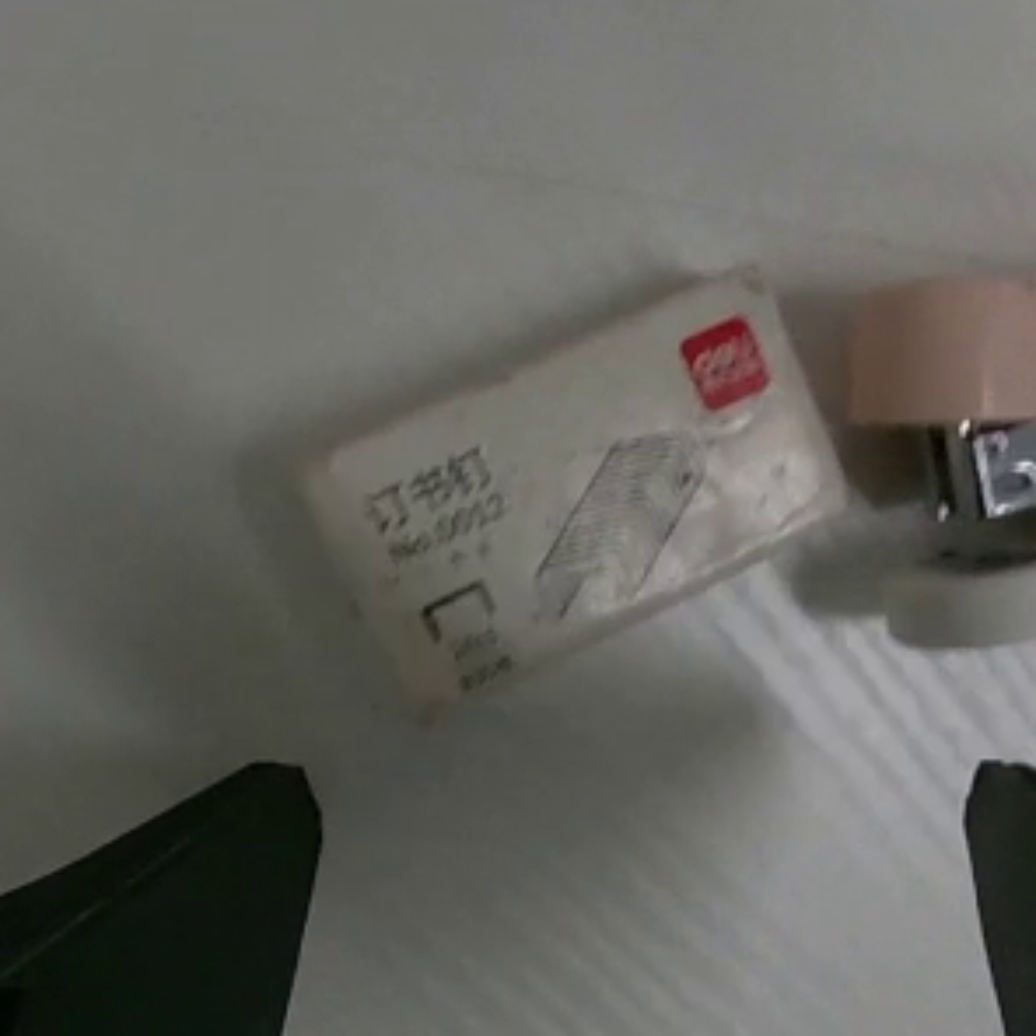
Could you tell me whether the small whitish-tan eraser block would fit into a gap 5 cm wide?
yes
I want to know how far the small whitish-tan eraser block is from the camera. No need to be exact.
14 cm
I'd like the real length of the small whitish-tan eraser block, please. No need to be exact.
5 cm
